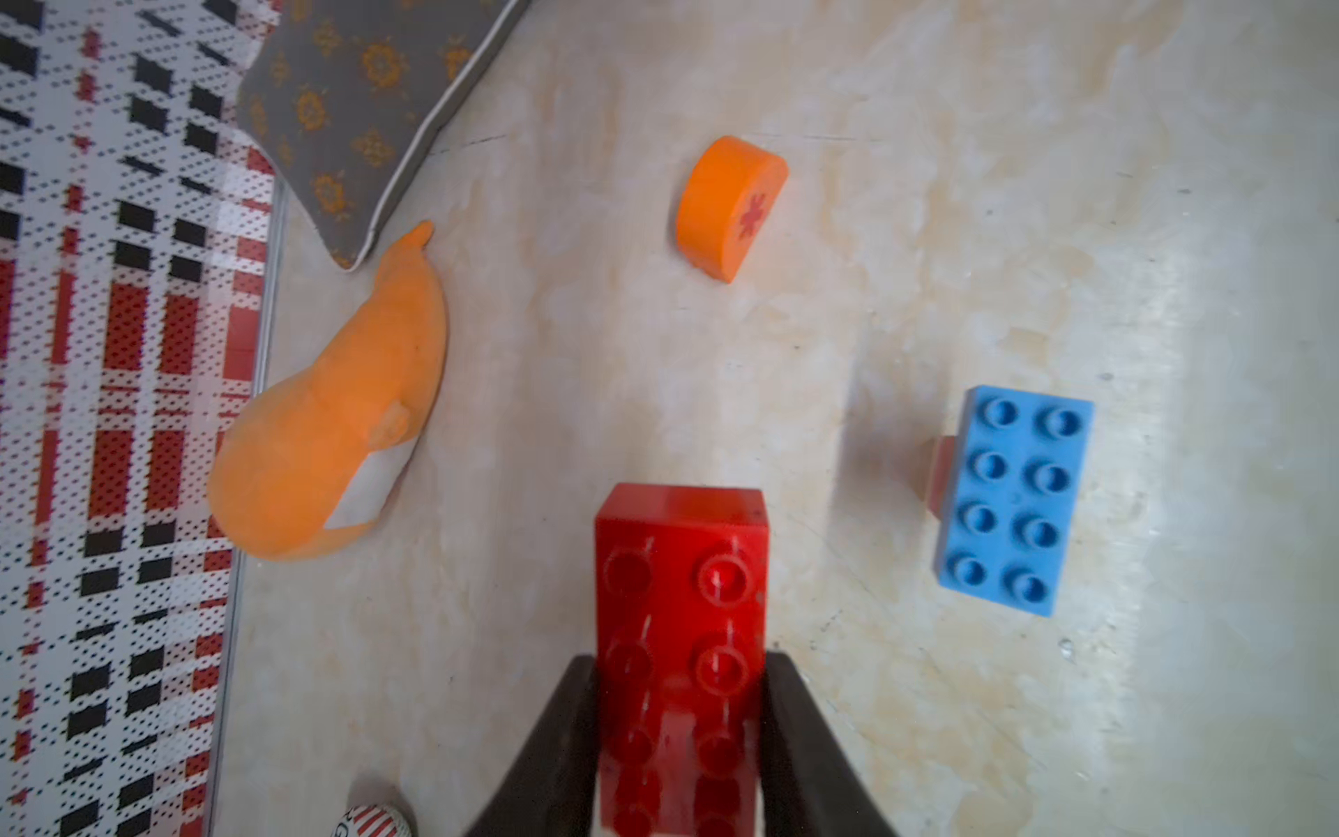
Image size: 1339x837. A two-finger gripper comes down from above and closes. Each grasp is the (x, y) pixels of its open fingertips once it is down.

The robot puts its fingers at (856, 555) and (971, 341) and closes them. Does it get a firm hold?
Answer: No

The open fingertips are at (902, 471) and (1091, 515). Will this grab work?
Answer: Yes

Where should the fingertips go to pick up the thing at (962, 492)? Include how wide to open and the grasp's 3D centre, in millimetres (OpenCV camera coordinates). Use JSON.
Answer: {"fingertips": [[909, 471], [1084, 508]], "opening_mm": 55, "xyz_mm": [114, 26, 171]}

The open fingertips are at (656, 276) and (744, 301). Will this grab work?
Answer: No

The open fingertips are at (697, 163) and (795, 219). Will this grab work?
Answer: Yes

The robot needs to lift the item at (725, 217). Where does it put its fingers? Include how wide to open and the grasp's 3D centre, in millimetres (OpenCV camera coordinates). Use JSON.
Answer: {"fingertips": [[663, 224], [809, 204]], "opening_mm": 81, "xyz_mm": [30, -101, 255]}

